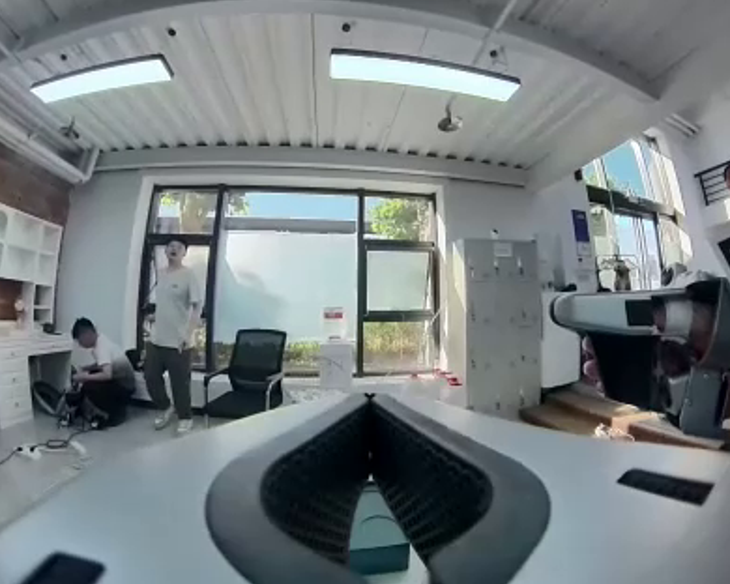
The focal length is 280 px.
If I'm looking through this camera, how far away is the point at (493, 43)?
1303 millimeters
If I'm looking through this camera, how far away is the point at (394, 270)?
3198 millimeters
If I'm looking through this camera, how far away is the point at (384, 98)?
1948 millimeters
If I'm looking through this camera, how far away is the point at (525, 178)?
3040 millimeters
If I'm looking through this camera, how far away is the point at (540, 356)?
2583 millimeters
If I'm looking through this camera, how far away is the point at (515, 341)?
2556 millimeters
